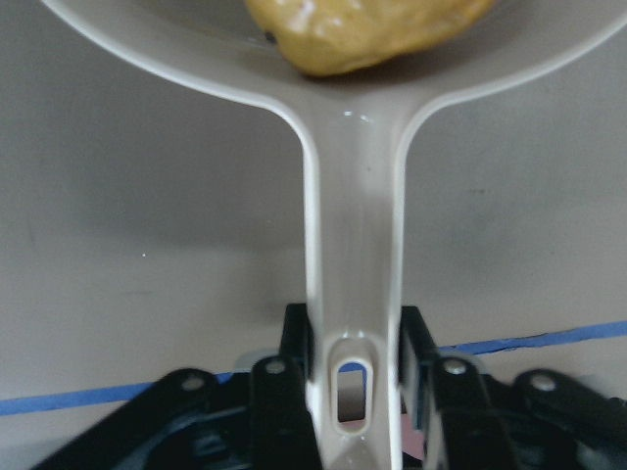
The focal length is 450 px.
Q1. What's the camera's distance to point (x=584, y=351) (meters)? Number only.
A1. 0.258

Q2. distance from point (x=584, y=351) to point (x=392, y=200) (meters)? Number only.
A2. 0.190

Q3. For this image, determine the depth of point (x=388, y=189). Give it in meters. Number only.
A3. 0.143

